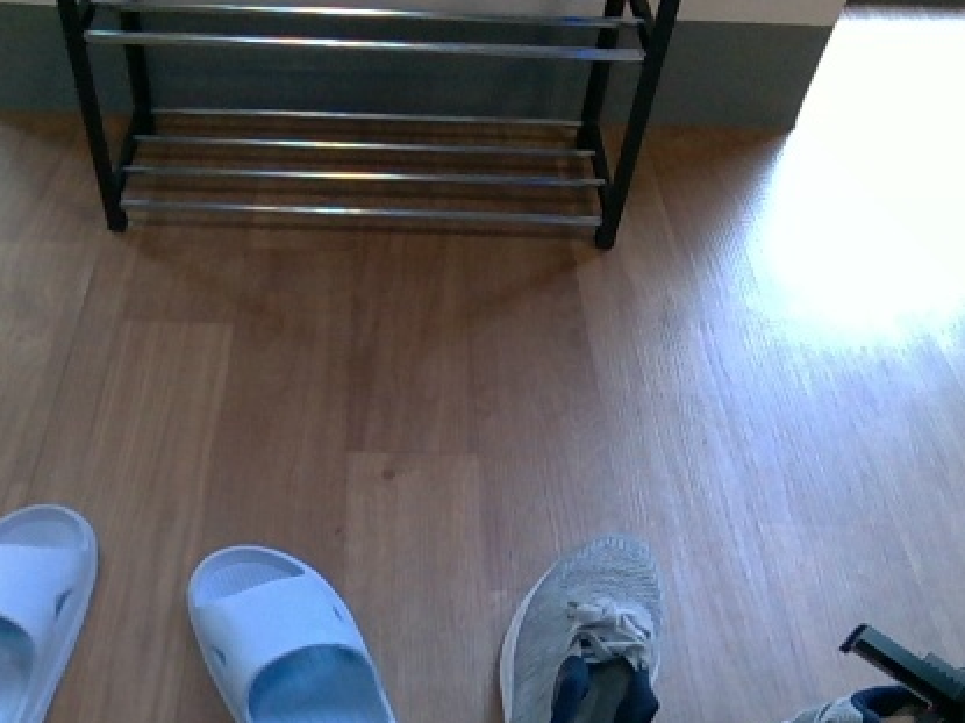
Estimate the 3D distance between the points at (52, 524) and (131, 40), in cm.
56.1
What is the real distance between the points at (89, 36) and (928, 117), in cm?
98.8
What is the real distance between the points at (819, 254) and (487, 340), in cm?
39.0
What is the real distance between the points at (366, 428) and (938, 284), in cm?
62.5
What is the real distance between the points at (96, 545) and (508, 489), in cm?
32.3
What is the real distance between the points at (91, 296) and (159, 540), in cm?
29.5
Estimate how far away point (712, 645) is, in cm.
65.6
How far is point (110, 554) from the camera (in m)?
0.678
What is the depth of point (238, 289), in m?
0.854
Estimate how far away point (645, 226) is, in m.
0.946
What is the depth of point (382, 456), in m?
0.744
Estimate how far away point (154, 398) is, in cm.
77.4
